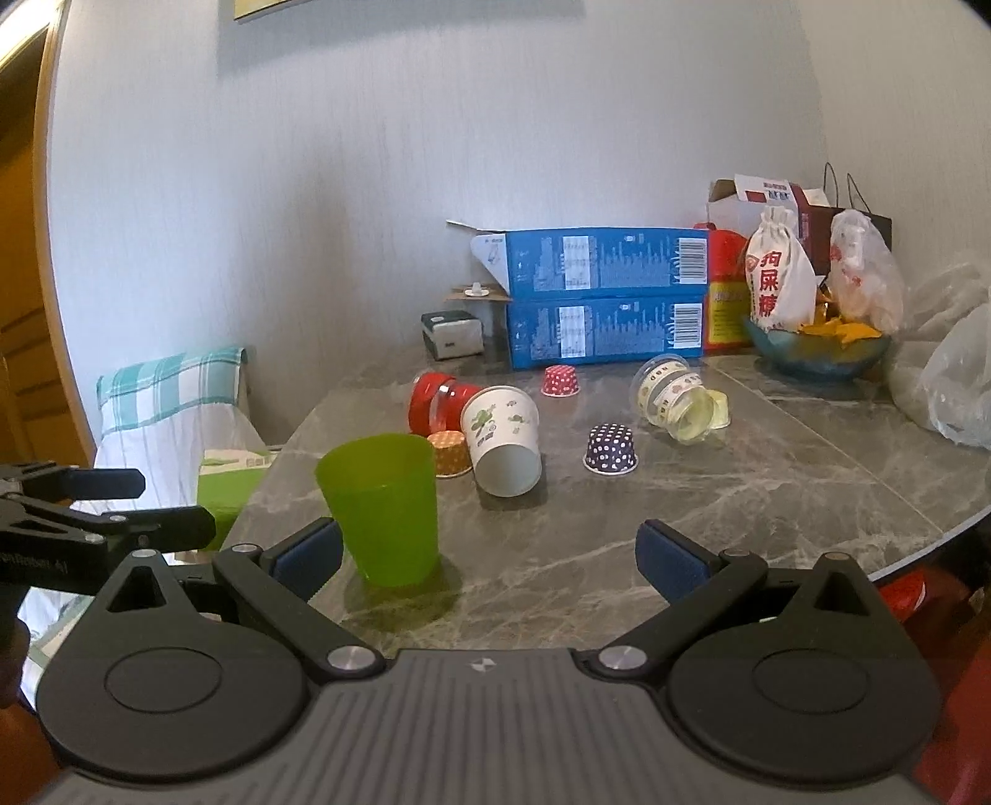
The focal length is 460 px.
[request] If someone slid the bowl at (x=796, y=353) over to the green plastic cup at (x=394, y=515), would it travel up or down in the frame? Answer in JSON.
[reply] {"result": "down"}
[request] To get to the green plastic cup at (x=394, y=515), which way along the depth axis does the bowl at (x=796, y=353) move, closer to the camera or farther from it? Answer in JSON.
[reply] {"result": "closer"}
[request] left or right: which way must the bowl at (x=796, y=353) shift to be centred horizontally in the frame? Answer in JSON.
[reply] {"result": "left"}
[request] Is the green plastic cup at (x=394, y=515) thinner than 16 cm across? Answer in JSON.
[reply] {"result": true}
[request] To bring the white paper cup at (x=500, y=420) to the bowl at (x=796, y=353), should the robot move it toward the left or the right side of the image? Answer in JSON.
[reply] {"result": "right"}
